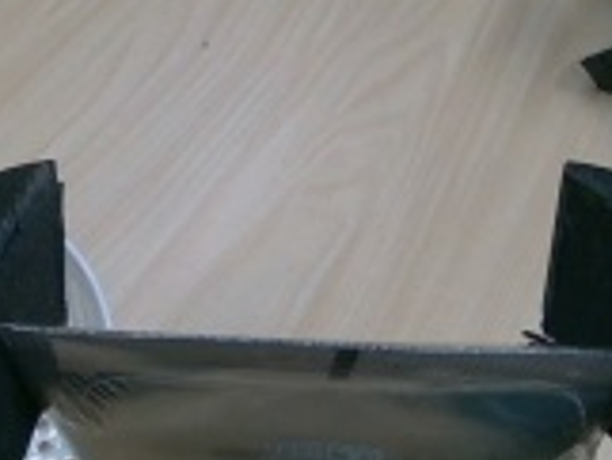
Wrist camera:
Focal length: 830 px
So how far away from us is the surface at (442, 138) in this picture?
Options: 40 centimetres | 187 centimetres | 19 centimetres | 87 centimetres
40 centimetres

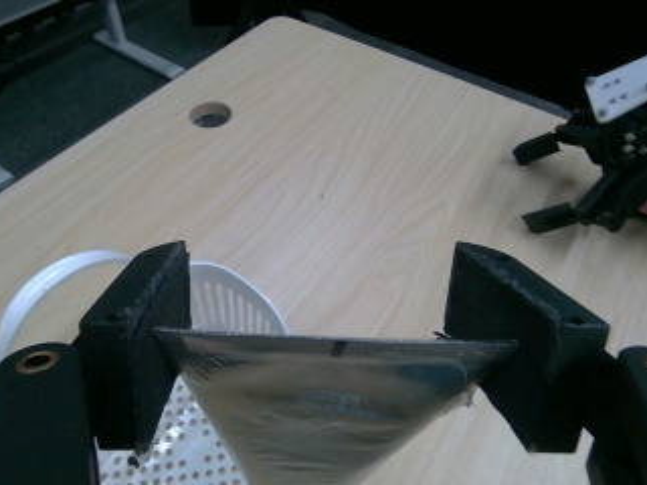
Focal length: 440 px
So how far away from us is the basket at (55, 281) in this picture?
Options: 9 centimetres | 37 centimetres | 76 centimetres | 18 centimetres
18 centimetres

